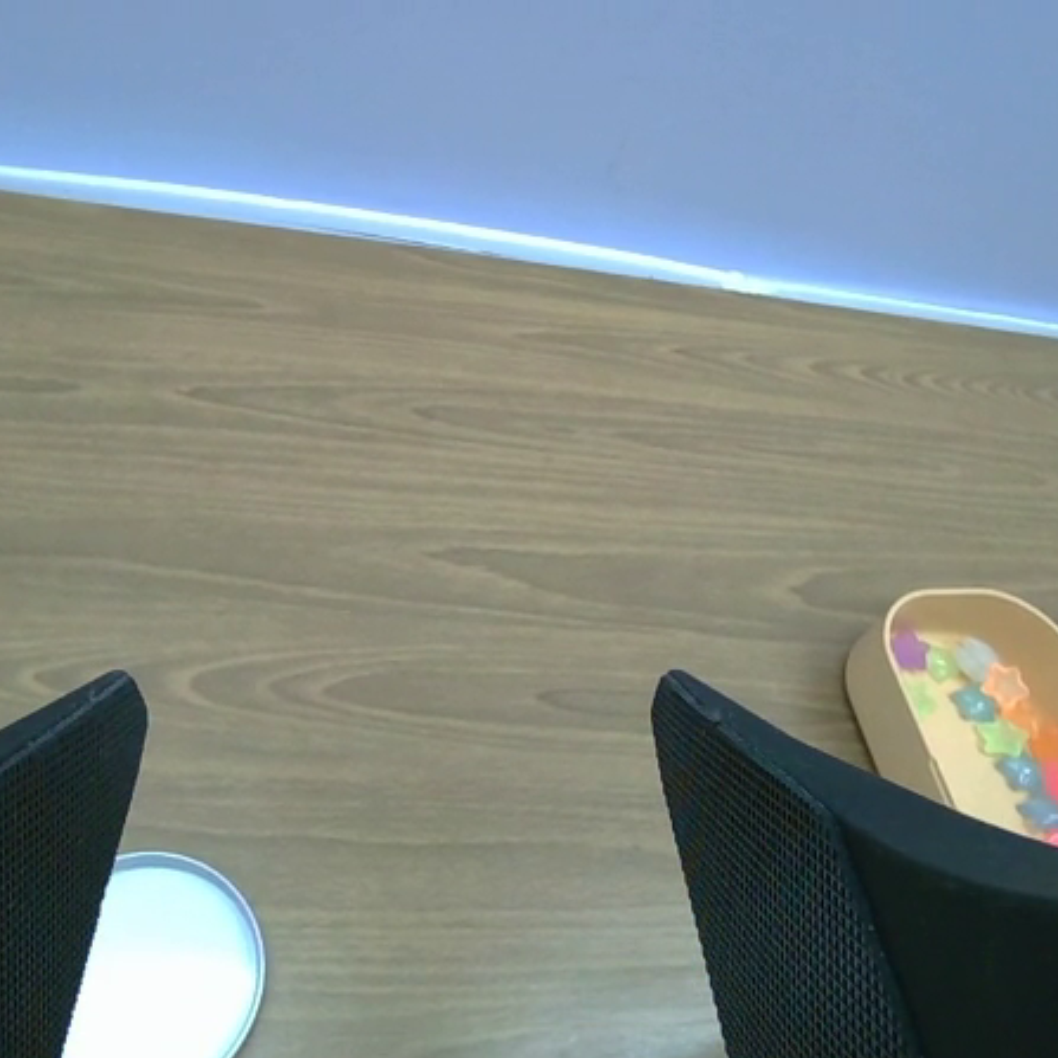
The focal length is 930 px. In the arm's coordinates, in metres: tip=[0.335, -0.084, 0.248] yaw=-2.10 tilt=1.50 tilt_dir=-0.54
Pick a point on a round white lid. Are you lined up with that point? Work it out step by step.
Round white lid: pixel (171, 992)
Spot straight below the gripper: (304, 996)
Gap right in the picture ≈ -0.047 m
Gap up in the picture ≈ -0.002 m
Picture right, in the arm's axes = (cos(yaw), sin(yaw)) = (cos(-2.10), sin(-2.10)) = (-0.505, -0.863)
Picture up, in the arm's axes = (-sin(yaw), cos(yaw)) = (0.863, -0.505)
Move = gap right × picture right + gap up × picture up = -0.047 × (-0.505, -0.863) + (-0.002) × (0.863, -0.505) = (0.022, 0.042) m
Goal = tip + move = (0.335, -0.084) + (0.022, 0.042) = (0.357, -0.042) m
Length of the move = √(0.022² + 0.042²) = 0.047 m
Lined up (within 0.02 m)? 0.047 ≥ 0.02, so no
